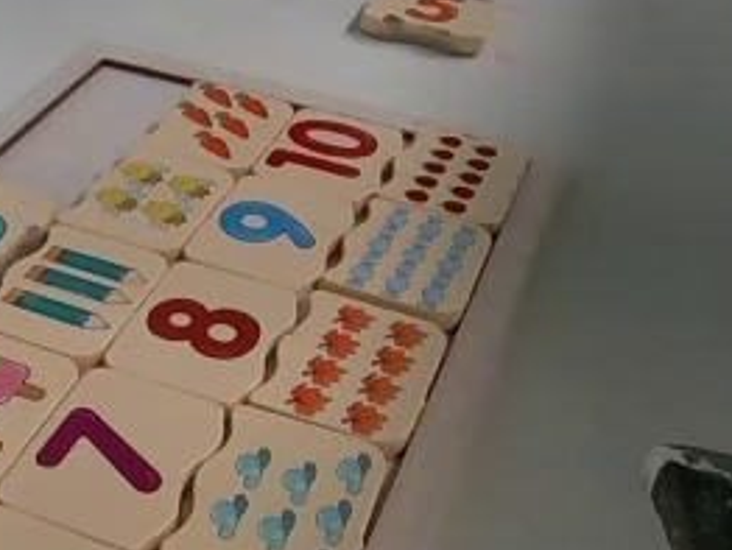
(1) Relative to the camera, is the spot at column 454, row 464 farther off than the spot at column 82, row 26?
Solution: No
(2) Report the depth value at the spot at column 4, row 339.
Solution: About 193 millimetres
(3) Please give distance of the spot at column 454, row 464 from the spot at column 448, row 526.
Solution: About 14 millimetres
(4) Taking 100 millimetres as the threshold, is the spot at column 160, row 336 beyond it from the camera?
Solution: Yes
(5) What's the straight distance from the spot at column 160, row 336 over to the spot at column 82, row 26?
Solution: About 144 millimetres
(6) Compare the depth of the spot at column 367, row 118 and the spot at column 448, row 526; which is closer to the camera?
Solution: The spot at column 448, row 526
